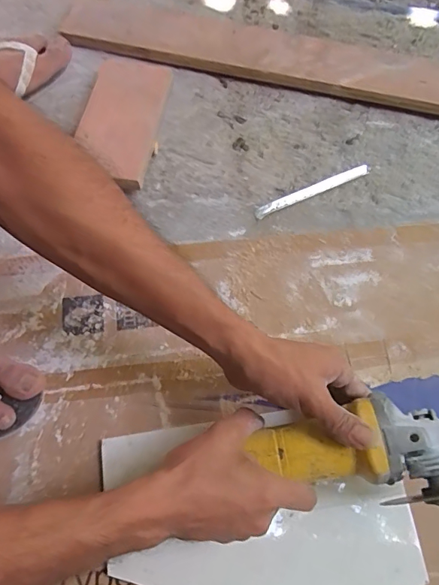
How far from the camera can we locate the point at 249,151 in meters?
0.639

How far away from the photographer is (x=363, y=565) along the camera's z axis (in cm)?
40.3

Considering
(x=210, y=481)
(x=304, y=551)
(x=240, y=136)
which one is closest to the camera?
(x=210, y=481)

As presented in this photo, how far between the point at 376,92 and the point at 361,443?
531mm

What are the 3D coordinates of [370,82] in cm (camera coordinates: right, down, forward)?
(22.6, -30.5, 65.3)

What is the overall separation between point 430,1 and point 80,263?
809mm

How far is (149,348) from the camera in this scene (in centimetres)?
50.6

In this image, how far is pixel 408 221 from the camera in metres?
0.580

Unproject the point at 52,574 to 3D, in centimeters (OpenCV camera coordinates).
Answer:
(-11.3, 19.6, 30.3)

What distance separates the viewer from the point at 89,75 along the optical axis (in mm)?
688

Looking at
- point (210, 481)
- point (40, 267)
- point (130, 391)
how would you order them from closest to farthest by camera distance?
point (210, 481)
point (130, 391)
point (40, 267)

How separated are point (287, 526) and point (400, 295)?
0.962 ft

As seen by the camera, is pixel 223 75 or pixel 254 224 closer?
pixel 254 224

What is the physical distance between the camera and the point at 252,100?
2.220ft

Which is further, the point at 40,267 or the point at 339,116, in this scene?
the point at 339,116

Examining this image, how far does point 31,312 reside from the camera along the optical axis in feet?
1.731

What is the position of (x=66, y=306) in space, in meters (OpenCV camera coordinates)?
(-0.176, 0.019, 0.529)

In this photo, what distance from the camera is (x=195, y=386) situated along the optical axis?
0.487 meters

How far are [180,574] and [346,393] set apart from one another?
0.764ft

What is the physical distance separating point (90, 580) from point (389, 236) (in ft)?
1.659

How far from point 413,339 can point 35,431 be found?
0.433m

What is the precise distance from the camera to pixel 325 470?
0.370 m

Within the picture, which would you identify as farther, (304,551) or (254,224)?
(254,224)
